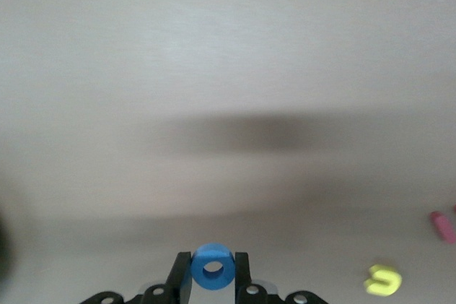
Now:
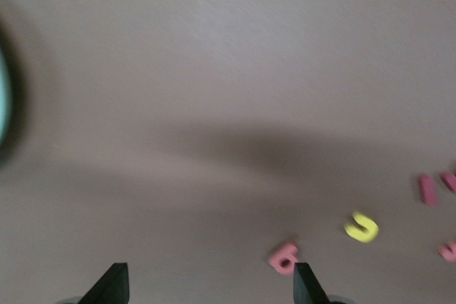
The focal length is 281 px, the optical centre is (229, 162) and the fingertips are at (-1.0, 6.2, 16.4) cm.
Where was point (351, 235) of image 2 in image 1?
[373, 291]
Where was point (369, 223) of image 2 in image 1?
[391, 274]
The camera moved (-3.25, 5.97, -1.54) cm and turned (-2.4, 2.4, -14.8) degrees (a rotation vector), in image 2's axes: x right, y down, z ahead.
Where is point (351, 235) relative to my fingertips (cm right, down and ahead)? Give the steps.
Match in image 1: (373, 291)
Lens distortion: small
Without the rotation = (373, 291) rotated by (2.4, -2.4, 14.8) degrees = (321, 305)
Disparity in y = 305 - 235 = 70 px
Pixels from centre = 305 - 162 = 143 px
Depth = (focal length × move down - pixels from centre × move ahead) / disparity = (281 × 5.97 - 143 × (-1.54)) / 70 = (1677.57 - (-220.22)) / 70 = 1897.79 / 70 = 27.1 cm
Right of the camera = (x - centre x) × depth / focal length = (351 - 229) × 27.1 / 281 = 11.8 cm
Down from the camera = (y - centre y) × depth / focal length = (235 - 162) × 27.1 / 281 = 7.0 cm
Offset = (right, down, depth) - fingertips = (11.8, 7.0, 27.1) - (-1.0, 6.2, 16.4) = (12.8, 0.8, 10.7) cm
Would the fingertips close on that exact spot? no
